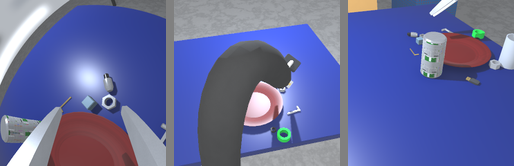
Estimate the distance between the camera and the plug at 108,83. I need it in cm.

18.2 centimetres

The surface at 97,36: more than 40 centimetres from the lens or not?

Nope

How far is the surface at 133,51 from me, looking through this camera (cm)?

19.8 centimetres

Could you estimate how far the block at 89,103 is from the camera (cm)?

18.4 centimetres

